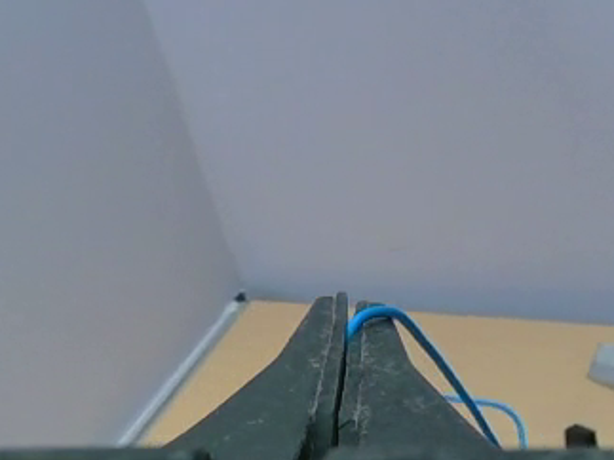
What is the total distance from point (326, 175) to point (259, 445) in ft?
2.92

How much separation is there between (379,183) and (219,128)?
22.6cm

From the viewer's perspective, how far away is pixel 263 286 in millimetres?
1119

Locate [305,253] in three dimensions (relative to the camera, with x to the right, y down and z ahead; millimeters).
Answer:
(-1, 33, 1050)

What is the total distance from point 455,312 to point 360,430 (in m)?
0.93

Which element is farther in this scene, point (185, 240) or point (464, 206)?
point (185, 240)

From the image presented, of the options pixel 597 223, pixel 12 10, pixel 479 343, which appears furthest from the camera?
pixel 479 343

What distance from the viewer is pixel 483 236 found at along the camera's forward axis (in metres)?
0.91

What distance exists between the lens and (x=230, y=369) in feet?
3.23

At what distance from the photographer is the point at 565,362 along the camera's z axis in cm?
83.2

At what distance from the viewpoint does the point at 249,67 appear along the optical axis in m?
0.92

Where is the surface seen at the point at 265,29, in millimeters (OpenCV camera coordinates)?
(-48, -235, 883)

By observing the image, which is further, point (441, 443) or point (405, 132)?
point (405, 132)

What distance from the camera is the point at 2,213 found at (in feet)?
2.50

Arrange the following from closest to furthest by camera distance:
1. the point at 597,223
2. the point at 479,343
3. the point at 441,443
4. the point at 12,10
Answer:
the point at 441,443
the point at 12,10
the point at 597,223
the point at 479,343

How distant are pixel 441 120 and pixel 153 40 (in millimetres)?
373

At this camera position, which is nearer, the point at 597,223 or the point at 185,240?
the point at 597,223

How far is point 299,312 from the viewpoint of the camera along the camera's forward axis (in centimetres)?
105.4

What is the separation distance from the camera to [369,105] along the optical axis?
2.884 ft

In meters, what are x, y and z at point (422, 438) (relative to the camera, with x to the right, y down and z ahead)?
(0.013, 0.022, 0.079)

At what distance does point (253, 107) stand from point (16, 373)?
1.355 feet

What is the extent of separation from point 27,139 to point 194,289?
33.8cm

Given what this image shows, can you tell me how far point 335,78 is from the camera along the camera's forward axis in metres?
0.88
